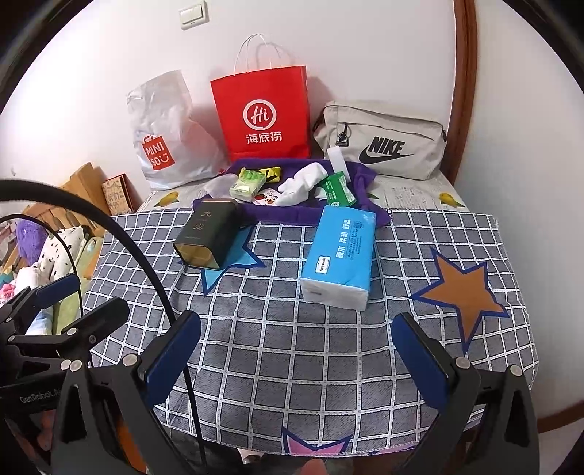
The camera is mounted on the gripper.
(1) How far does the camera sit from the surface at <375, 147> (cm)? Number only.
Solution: 49.2
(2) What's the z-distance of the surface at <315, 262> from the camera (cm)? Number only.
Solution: 29.1
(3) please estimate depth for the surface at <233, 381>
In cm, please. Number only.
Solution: 24.4
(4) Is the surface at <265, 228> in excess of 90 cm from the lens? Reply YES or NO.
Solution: NO
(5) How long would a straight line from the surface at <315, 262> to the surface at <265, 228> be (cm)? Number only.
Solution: 16.6
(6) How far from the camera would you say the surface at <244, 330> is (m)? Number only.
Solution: 0.292
